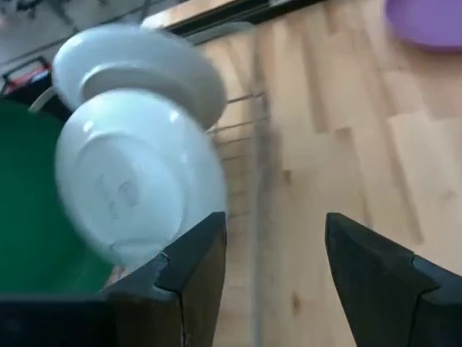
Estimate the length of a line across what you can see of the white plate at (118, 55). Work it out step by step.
Real size ≈ 18.5 cm
Opposite edges: (53, 60), (222, 83)
Size in the image = √((222 − 53)² + (83 − 60)²) = 171 px
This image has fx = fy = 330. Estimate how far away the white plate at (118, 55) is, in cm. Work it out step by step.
Distance from the camera = focal length × real size ÷ size in the image = 330 × 18.5 ÷ 171 = 35.7 cm
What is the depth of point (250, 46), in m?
0.556
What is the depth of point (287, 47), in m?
0.519
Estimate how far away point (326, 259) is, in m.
0.326
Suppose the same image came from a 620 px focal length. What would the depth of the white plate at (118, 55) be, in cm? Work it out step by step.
Distance from the camera = focal length × real size ÷ size in the image = 620 × 18.5 ÷ 171 = 67.1 cm
